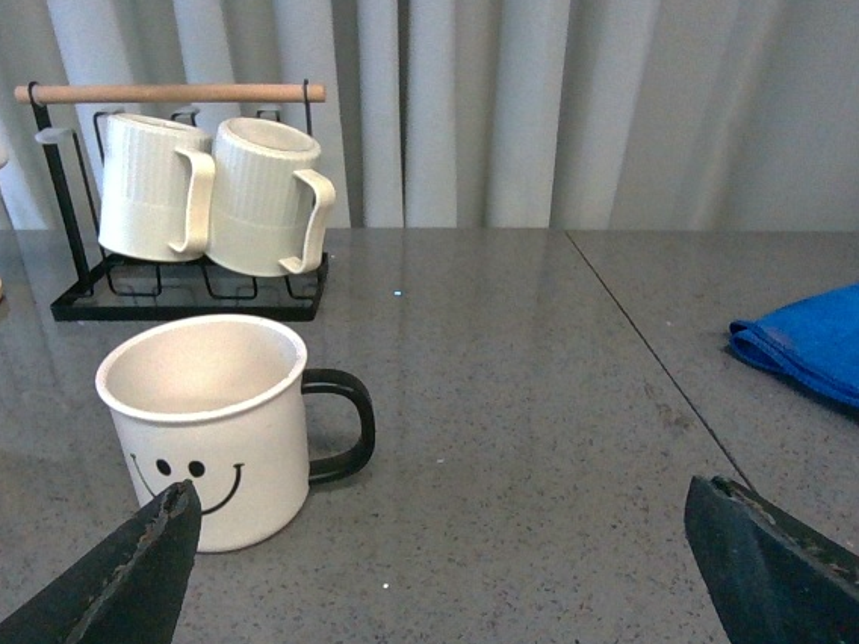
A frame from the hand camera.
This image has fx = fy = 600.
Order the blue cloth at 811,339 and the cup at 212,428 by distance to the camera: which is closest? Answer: That's the cup.
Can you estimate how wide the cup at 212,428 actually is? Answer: 11.3 cm, roughly.
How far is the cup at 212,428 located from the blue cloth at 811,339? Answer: The distance is about 41.6 cm.
